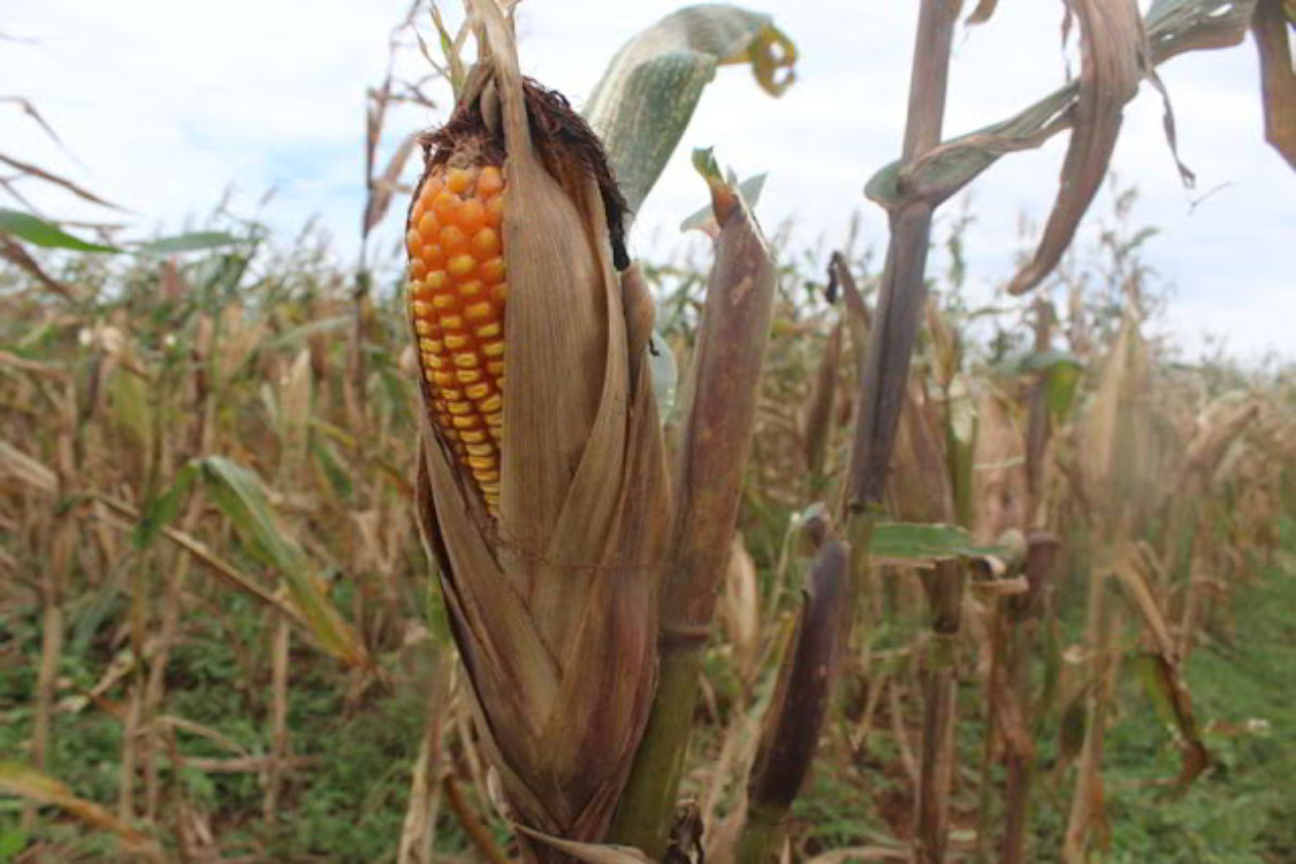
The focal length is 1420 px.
camera-to-green corn leaf located at (280,555) distance (meters) = 1.31
gripper opening for the dried corn leaf located at (387,185) (meters) = 0.03
straight-line distance the green corn leaf located at (280,555) to the dried corn leaf located at (387,185) (meters) = 0.64
distance from camera to the dried corn leaf located at (387,185) (meters) = 1.79
